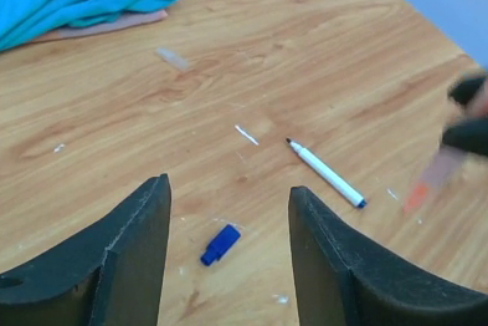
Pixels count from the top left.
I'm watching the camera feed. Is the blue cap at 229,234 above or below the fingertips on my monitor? below
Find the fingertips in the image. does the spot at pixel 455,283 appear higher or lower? lower
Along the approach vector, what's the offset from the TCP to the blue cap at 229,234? 3.4 inches
